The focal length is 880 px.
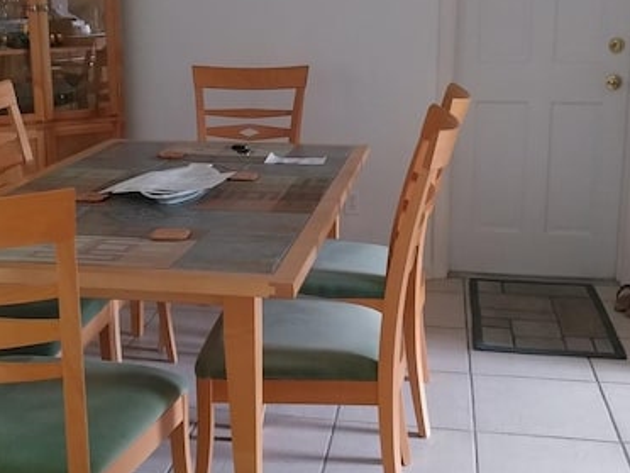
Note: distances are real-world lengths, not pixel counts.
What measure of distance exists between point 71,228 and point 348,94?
2.55 m

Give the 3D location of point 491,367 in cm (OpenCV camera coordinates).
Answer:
(59, 43, 303)

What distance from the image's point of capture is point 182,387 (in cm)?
185

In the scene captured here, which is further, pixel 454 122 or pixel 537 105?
pixel 537 105

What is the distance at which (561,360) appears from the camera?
10.1ft

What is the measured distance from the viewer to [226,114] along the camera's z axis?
3366 millimetres

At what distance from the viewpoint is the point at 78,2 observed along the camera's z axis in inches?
145

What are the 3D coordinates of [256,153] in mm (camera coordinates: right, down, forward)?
(-191, -271, 2861)

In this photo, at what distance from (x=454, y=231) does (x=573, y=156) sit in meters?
0.59

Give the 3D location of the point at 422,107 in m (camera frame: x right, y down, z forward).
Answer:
(0.45, -0.54, 3.73)

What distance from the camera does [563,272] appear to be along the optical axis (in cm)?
395

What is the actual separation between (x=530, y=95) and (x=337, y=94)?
81 cm

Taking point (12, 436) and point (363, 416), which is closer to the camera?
point (12, 436)

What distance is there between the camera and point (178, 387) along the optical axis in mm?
1842

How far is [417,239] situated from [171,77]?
2.11 meters

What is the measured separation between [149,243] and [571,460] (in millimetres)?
1336

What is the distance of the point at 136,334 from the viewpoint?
3229 mm

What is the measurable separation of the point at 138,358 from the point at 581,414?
1454mm

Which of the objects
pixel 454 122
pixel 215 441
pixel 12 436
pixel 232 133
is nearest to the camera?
pixel 12 436

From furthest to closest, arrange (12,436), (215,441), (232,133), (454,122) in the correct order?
(232,133)
(215,441)
(454,122)
(12,436)

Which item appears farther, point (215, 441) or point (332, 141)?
point (332, 141)

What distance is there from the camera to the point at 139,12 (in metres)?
3.82

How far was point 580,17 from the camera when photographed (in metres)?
3.66
